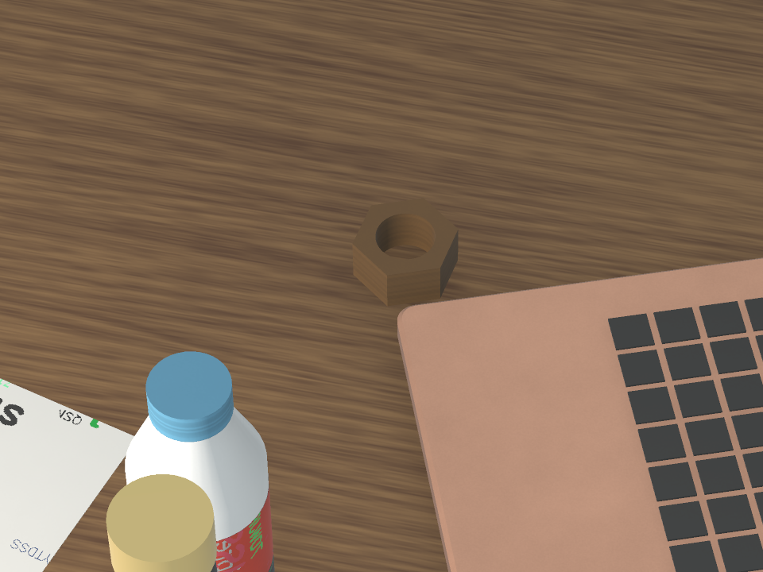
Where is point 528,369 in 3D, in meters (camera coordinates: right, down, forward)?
(0.059, 0.034, 1.286)

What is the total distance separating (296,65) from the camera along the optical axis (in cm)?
141.0

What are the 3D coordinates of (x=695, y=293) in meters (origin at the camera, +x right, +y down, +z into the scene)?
(0.129, 0.003, 1.310)

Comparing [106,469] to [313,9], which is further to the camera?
[313,9]

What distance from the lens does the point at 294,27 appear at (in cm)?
142.5

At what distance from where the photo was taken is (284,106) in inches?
54.89

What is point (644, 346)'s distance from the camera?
4.241 feet

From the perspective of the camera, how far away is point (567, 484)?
1250mm

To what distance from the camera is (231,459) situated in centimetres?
112.5

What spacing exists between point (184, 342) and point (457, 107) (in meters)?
0.173

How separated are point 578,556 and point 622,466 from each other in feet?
0.153

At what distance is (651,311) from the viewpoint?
130.4 cm

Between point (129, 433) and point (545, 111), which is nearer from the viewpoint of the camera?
point (129, 433)

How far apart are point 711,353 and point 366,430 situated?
0.470 ft

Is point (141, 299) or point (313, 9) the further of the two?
point (313, 9)

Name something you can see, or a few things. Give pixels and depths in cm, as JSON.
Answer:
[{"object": "bottle", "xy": [208, 454], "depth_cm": 111.9}]

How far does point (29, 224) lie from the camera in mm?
1353

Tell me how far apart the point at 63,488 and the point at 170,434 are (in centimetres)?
16.6
